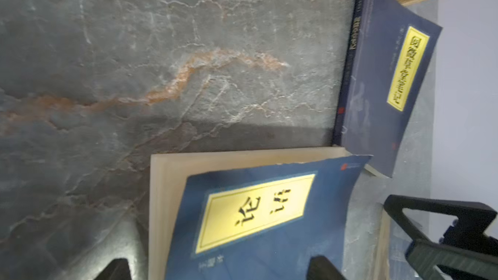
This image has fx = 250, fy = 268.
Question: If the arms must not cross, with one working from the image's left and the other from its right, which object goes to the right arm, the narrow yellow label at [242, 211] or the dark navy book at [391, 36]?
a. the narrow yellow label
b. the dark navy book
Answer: b.

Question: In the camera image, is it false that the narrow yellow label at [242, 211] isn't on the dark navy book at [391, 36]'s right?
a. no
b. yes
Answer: a.

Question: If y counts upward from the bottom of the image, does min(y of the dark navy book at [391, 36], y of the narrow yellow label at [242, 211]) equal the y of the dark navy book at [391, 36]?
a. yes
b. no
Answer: b.

